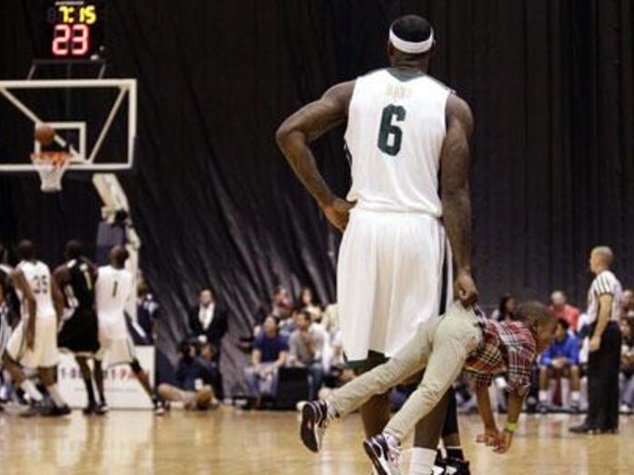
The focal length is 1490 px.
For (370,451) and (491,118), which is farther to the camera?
(491,118)

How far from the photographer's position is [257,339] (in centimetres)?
2088

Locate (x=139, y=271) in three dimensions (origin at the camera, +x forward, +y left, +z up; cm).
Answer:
(2189, 261, -50)

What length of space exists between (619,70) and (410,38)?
52.6 ft

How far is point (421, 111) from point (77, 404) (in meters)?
13.1

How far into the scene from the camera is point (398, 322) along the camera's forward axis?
6.71m

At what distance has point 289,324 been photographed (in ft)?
69.3

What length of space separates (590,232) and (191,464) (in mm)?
13156

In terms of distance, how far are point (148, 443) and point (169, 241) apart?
11455 millimetres

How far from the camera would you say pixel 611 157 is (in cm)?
2219

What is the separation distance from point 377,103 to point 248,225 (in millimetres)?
16752

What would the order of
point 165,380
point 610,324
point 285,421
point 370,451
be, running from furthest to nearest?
point 165,380 > point 285,421 > point 610,324 > point 370,451

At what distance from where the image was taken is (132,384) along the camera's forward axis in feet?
62.1

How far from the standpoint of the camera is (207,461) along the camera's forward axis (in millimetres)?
10481

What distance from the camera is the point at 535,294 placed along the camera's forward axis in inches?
880

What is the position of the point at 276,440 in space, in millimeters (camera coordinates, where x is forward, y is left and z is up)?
(13392, 361, -1818)

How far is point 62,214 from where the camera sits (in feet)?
79.5

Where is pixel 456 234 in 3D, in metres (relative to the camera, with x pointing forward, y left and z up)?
(6.56, -0.61, 0.01)

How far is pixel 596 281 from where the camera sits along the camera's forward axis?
1414 cm

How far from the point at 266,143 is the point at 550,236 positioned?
4682mm

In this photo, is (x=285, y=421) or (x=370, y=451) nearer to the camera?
(x=370, y=451)

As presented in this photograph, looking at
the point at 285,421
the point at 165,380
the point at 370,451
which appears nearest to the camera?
the point at 370,451
